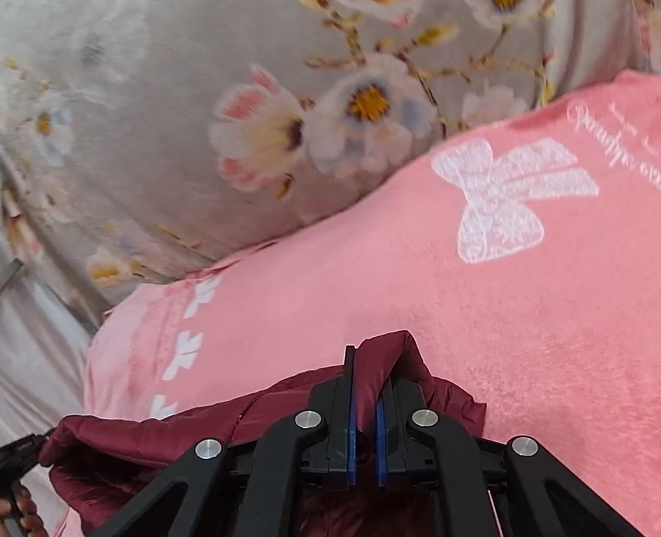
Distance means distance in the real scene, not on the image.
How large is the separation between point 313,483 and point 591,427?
0.210 m

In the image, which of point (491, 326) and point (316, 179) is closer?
point (491, 326)

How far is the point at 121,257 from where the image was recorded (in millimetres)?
685

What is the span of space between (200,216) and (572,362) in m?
0.623

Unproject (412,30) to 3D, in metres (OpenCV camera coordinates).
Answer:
(0.112, -0.360, 0.373)

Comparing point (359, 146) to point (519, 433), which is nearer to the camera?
point (519, 433)

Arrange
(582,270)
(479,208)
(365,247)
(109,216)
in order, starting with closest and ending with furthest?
(582,270), (479,208), (365,247), (109,216)

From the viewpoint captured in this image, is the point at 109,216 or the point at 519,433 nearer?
the point at 519,433

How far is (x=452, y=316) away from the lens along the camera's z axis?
297mm

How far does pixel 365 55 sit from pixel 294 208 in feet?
0.998

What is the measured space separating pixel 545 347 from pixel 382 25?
462 mm

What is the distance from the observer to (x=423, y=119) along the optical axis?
0.494 m

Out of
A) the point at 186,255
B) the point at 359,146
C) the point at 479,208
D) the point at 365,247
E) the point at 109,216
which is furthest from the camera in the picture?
the point at 186,255

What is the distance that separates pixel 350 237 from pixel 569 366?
0.350 m

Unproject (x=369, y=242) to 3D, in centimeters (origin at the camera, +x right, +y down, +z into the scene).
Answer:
(5.3, -3.7, 44.0)

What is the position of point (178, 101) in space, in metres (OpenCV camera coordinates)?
(-0.241, -0.256, 0.406)

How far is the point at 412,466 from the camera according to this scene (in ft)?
0.212

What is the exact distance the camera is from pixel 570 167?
34.3 cm

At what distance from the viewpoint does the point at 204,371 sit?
491 mm

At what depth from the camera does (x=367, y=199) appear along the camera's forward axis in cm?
57.5

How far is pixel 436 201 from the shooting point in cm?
44.1

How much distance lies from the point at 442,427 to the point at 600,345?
0.217 metres

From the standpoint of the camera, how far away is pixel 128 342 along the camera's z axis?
24.17 inches
